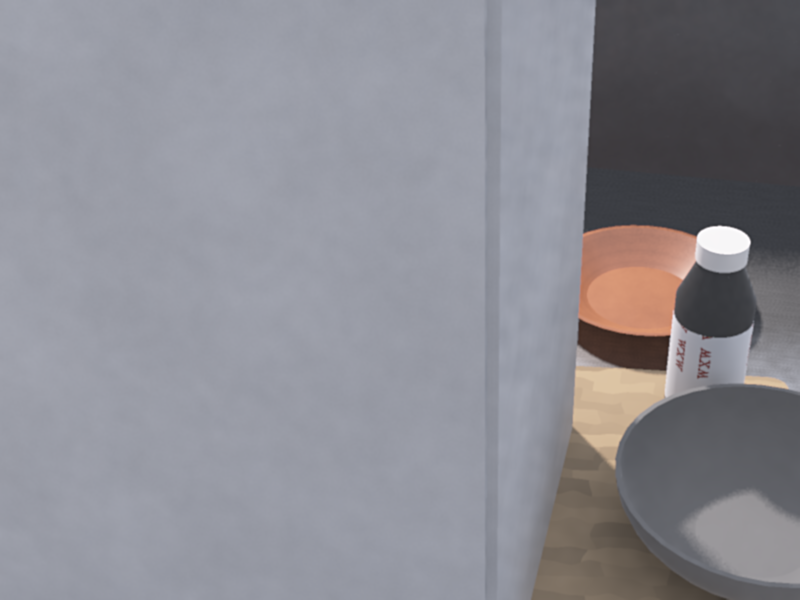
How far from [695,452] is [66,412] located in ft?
1.261

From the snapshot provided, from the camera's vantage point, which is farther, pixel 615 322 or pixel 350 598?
pixel 615 322

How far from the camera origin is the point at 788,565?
676 mm

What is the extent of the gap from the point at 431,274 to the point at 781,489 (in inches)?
14.81

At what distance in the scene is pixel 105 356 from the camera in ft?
1.672

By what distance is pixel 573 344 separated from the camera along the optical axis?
2.382 ft

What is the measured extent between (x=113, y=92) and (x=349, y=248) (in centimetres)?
10.1

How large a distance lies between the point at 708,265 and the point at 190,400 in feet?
1.117

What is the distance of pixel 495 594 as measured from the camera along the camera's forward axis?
0.534 meters

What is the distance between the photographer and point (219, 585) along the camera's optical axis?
57.7cm

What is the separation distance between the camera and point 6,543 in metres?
0.604

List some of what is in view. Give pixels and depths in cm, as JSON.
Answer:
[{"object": "bottle", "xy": [712, 314], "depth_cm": 71.8}]

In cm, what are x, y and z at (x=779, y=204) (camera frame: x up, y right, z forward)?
(7.9, 31.3, 100.1)

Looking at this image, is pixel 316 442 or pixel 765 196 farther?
pixel 765 196

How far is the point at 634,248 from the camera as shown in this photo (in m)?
0.933

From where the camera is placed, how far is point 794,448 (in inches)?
28.72

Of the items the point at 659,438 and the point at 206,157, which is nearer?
the point at 206,157

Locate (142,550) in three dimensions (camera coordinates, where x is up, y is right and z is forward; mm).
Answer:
(-119, -123, 578)
